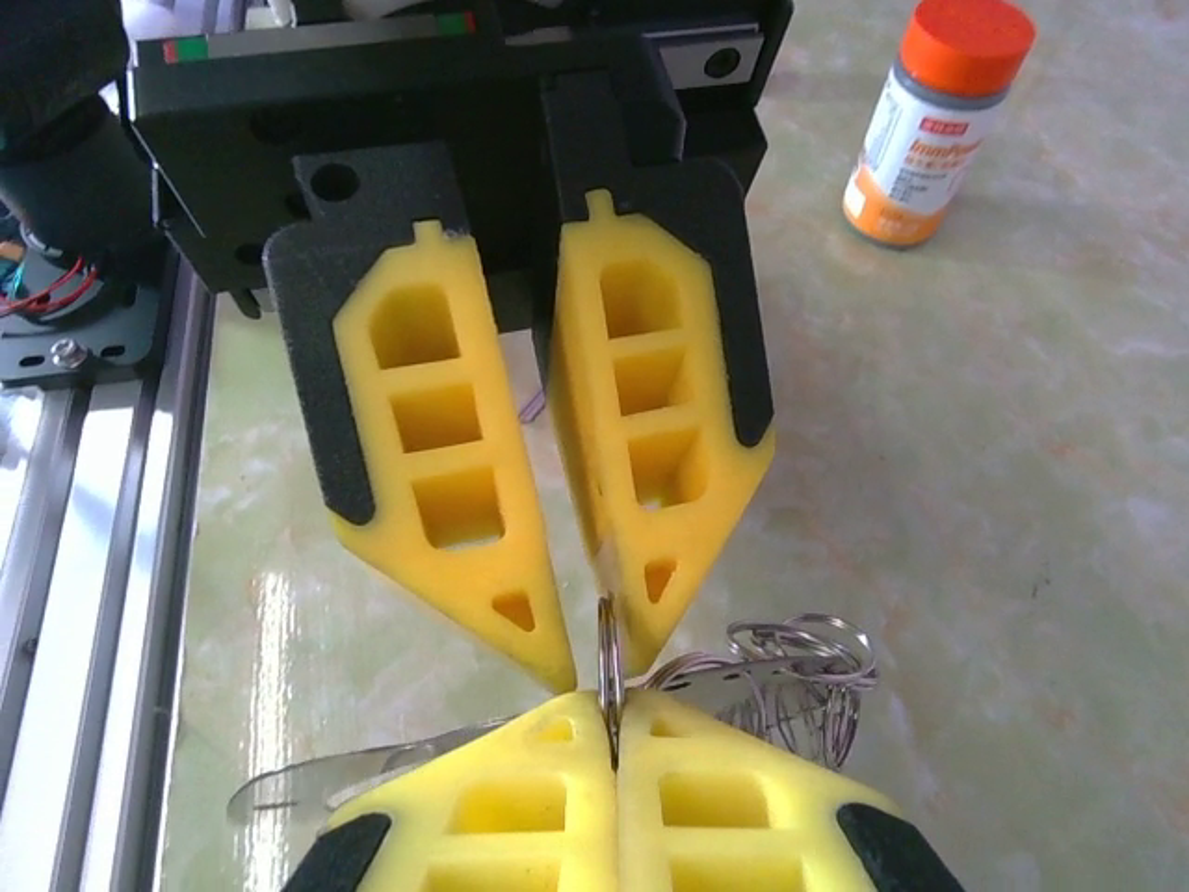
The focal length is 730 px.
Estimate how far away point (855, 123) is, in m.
0.446
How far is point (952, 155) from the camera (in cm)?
33.5
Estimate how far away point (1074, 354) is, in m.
0.353
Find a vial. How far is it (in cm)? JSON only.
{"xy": [963, 47], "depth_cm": 29.8}
